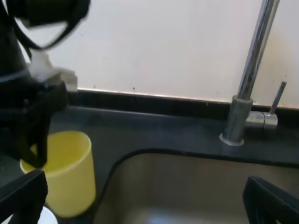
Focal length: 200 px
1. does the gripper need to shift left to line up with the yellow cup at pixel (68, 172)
Yes.
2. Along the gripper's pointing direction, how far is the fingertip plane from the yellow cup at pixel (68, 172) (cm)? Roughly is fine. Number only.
8
